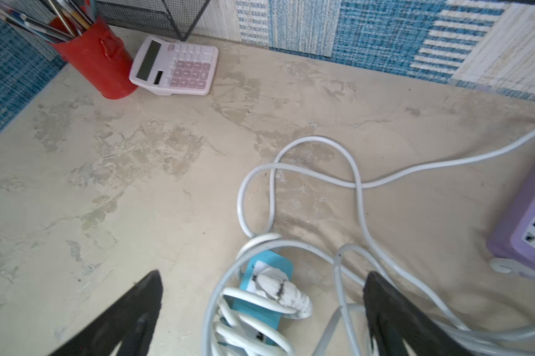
Question: Gripper yanks the pale calculator at (x=171, y=67) sideways, camera view: which way does it go, left or right?
Answer: right

Question: Stitching this image onto the right end of a panorama, would the pale calculator at (x=171, y=67) sit nearer the stitch line than the far edge?
Answer: yes

Question: Which direction, right or left, would the red pencil cup at (x=97, y=54) travel in this view if relocated to the gripper's other side?
Answer: right

Question: If someone wants to set a spoon beside the red pencil cup at (x=97, y=54) on the same side as the gripper, which side, right or left, in the camera's view should they use?
Answer: right

